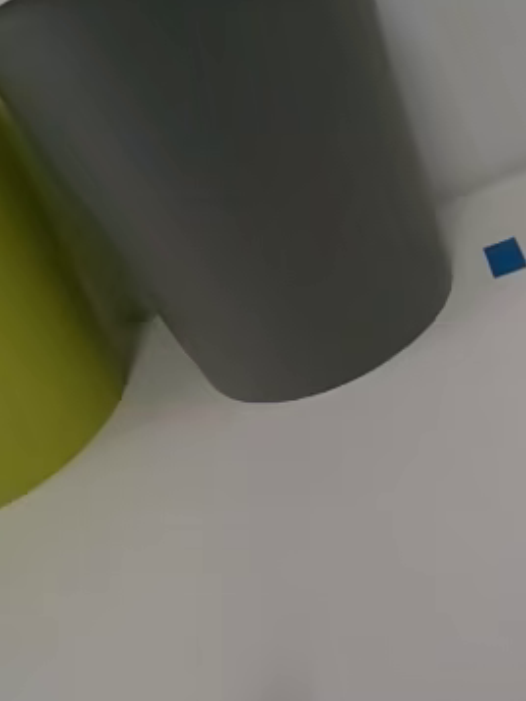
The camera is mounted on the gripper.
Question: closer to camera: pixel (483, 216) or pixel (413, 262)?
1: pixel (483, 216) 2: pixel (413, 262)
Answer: 2

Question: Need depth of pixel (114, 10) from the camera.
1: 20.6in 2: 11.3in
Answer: 2

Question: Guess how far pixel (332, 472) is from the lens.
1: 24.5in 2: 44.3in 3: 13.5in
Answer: 3

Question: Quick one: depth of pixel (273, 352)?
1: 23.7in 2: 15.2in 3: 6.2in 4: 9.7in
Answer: 2

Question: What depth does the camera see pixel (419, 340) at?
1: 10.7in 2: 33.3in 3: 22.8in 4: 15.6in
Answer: 4

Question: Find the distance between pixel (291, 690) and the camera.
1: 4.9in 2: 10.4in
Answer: 2

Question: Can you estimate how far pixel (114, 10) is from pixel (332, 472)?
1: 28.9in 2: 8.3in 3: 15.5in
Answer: 2

